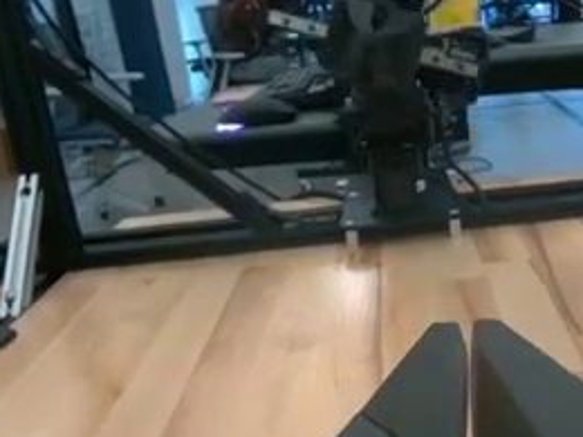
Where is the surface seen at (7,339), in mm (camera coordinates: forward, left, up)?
(652, 234, -102)

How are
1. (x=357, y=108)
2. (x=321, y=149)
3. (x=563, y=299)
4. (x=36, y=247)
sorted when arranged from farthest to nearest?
(x=321, y=149), (x=36, y=247), (x=357, y=108), (x=563, y=299)

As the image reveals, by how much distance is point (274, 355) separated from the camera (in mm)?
550

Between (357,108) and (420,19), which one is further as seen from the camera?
(357,108)

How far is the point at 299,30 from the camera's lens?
0.593m

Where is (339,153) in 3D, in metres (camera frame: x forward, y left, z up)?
(1.096, -0.075, 0.097)

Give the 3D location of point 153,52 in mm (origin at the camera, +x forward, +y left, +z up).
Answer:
(4726, 833, 1031)

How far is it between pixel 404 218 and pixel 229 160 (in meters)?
0.441

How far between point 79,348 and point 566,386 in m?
0.581

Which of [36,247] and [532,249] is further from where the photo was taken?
[36,247]

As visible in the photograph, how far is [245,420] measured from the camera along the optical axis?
18.58 inches

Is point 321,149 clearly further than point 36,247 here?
Yes

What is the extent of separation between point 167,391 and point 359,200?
36.6cm

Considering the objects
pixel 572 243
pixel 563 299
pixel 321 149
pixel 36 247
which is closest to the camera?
pixel 563 299

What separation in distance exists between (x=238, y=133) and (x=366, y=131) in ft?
1.346

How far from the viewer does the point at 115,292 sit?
0.729 m

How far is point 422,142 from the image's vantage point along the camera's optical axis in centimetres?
74.1

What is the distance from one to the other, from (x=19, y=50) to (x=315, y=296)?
1.234 feet

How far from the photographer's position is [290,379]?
50.9cm

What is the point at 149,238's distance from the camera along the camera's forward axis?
82.9cm

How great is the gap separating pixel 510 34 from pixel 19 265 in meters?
0.774

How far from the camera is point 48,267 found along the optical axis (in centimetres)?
79.8

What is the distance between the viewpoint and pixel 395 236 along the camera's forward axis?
756mm
